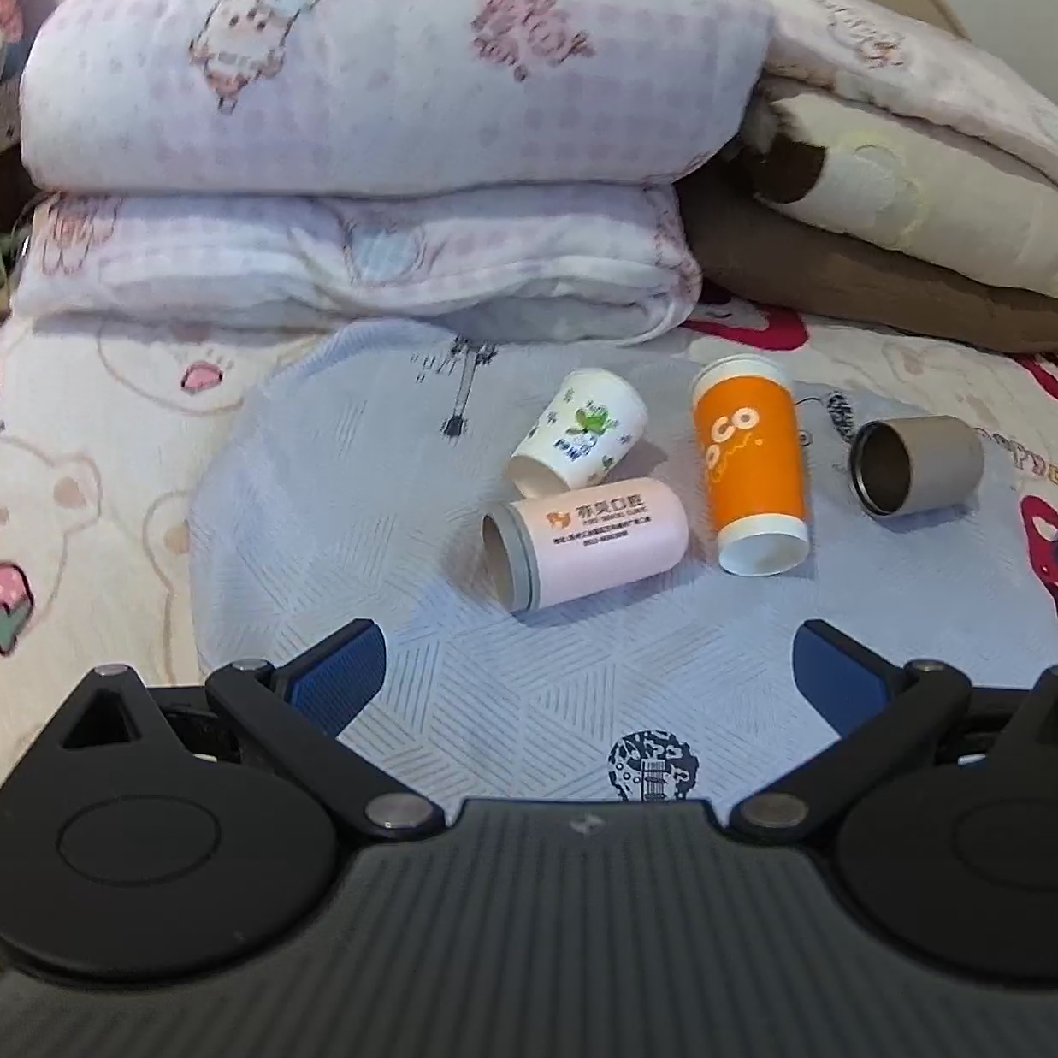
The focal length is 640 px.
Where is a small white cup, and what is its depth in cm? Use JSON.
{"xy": [596, 417], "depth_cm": 40.9}
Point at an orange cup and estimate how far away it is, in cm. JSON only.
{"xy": [743, 402], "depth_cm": 42.0}
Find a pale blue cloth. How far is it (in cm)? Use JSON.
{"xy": [358, 471], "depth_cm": 42.0}
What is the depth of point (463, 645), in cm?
34.8
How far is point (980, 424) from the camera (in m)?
0.63
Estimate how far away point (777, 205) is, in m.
0.61
